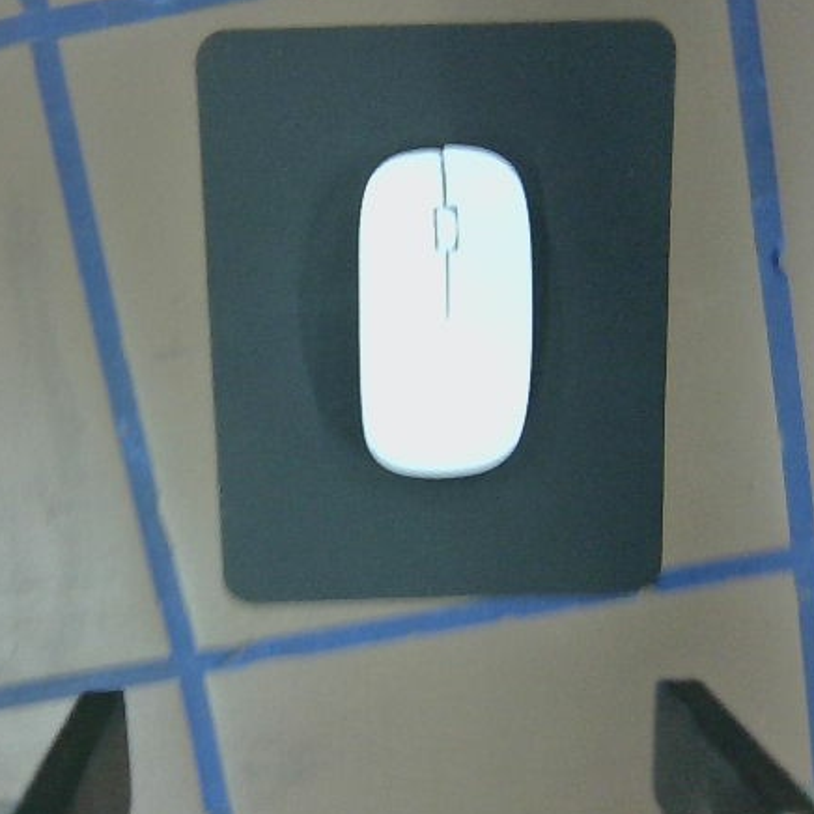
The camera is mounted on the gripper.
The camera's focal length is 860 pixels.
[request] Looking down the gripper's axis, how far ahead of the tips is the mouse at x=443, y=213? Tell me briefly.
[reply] Estimated 134 millimetres.
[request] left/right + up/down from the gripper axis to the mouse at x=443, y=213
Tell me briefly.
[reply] Roughly 27 millimetres to the right and 105 millimetres up.
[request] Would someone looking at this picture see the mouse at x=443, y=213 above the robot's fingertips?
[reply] Yes.
